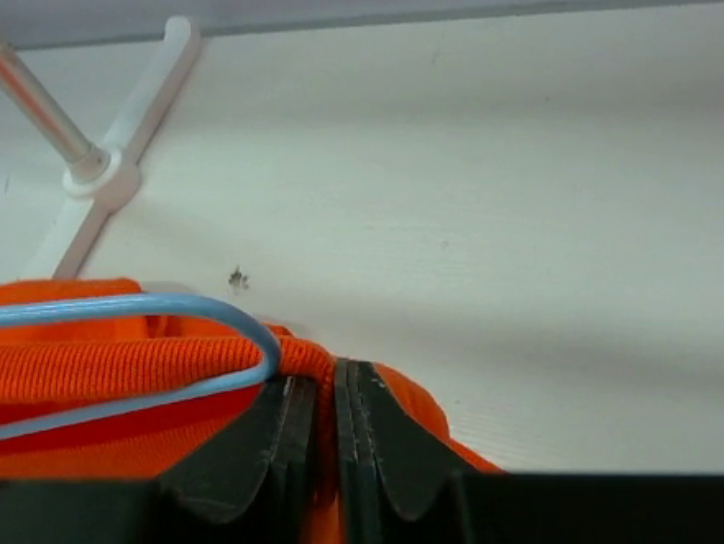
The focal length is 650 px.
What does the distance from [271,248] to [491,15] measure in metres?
0.27

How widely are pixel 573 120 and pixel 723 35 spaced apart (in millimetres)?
112

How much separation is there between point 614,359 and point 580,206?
0.10 meters

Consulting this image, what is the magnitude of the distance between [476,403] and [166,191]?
302 mm

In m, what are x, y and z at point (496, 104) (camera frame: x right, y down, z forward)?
(0.093, -0.116, 0.456)

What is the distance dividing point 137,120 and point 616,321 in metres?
0.41

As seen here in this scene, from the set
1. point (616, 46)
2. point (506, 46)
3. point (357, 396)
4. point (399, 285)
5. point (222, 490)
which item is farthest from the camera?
point (506, 46)

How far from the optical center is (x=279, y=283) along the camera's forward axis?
0.42m

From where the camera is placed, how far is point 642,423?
0.31 m

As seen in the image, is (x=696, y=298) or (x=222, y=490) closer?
(x=222, y=490)

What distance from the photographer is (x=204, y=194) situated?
1.618ft

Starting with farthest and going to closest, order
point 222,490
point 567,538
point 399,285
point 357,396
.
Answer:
point 399,285
point 357,396
point 222,490
point 567,538

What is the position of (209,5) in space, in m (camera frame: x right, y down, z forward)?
(-0.150, -0.260, 0.627)

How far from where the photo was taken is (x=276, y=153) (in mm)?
494

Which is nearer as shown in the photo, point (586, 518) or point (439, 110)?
point (586, 518)

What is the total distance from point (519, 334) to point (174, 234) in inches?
10.38

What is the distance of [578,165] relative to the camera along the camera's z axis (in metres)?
0.41

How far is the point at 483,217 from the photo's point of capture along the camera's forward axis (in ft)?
1.33

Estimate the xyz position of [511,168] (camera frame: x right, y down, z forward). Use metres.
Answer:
(0.095, -0.066, 0.421)

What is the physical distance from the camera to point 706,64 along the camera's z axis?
424mm

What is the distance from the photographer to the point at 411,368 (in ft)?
1.19

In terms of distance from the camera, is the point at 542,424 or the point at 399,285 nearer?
the point at 542,424

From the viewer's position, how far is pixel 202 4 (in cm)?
62.7
